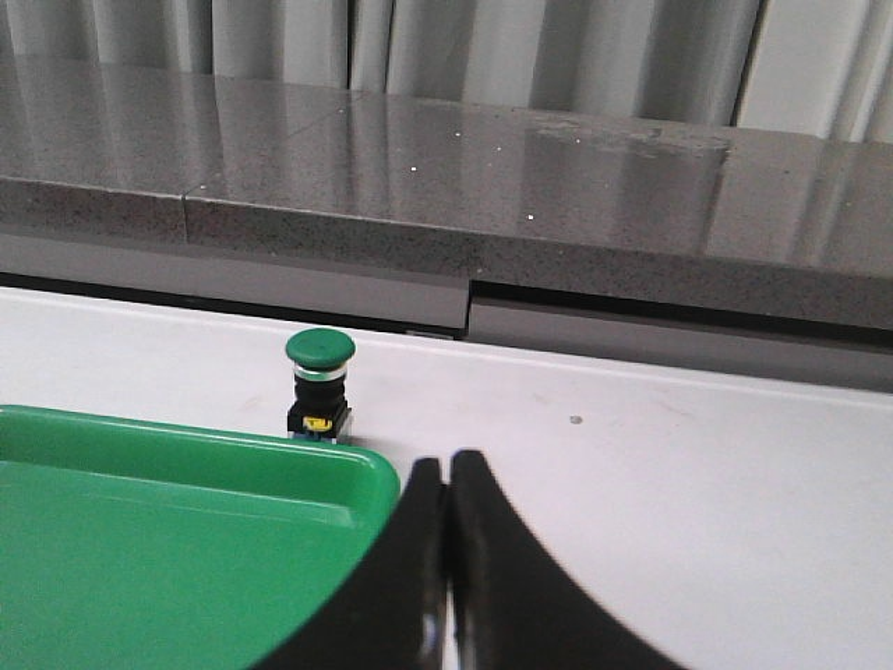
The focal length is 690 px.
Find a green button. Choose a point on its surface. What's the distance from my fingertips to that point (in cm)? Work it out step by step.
Where the fingertips would meet: pixel (459, 507), depth ≈ 11.7 cm
Green button: pixel (317, 348), depth ≈ 37.7 cm
Ahead = object depth − fingertip depth = 37.7 − 11.7 = 26.0 cm
Right of the fingertips ≈ -7.1 cm
Down from the fingertips ≈ -1.6 cm
Straight-line distance = √(ahead² + right² + down²) = √(26.0² + (-7.1)² + (-1.6)²) = 27.0 cm
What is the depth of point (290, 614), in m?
0.31
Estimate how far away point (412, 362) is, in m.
0.52
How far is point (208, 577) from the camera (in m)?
0.32
